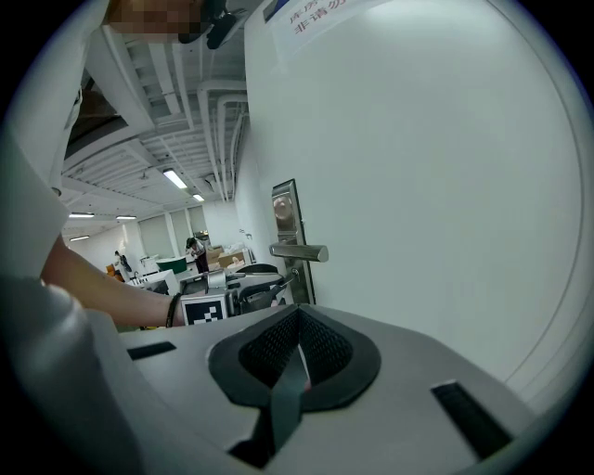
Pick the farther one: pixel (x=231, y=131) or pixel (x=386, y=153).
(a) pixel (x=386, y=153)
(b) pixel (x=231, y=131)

b

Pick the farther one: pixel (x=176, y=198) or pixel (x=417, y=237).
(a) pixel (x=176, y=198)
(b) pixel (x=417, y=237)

a

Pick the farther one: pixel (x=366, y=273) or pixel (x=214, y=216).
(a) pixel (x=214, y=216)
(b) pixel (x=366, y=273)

a

